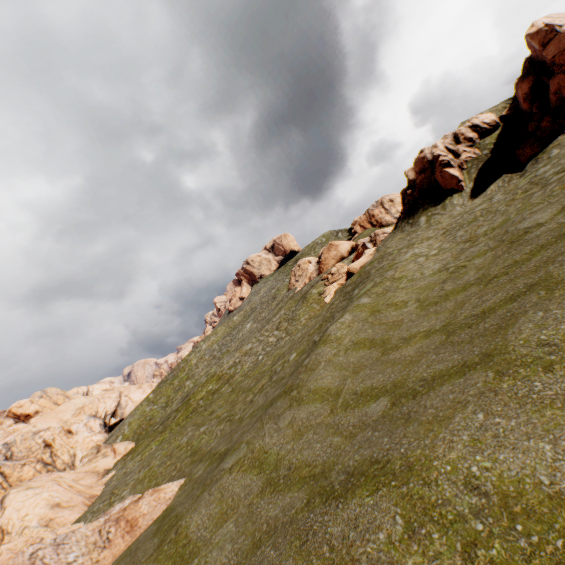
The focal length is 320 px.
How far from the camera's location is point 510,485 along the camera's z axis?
3954 mm

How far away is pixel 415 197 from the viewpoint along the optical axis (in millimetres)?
32070

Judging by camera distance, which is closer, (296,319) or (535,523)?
(535,523)

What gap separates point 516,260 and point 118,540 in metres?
20.0

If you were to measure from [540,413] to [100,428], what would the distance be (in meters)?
90.9

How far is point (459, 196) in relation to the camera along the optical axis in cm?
2665

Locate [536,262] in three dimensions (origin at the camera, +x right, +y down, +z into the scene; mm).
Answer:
(7553, -613, 9800)

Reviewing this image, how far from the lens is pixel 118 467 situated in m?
43.3

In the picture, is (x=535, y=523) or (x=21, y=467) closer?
(x=535, y=523)

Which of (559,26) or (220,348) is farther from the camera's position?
(220,348)

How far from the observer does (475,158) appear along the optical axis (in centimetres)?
2747

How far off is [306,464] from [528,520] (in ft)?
19.3

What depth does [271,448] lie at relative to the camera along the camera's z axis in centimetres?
1104

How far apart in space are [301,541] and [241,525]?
3500 mm

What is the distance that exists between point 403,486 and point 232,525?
5.75m

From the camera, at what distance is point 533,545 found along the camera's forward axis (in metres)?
3.33

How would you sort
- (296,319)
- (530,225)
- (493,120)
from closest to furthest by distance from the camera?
(530,225) → (493,120) → (296,319)

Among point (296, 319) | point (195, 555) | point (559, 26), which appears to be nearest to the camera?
point (195, 555)

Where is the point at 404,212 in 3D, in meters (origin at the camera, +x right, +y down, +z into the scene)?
(12.28, -7.13, 32.60)

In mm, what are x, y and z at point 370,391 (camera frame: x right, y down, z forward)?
(2709, 3371, 10190)

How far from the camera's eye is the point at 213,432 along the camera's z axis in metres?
24.5

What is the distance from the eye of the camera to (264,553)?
5.96 meters

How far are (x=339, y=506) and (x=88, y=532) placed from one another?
15524 millimetres
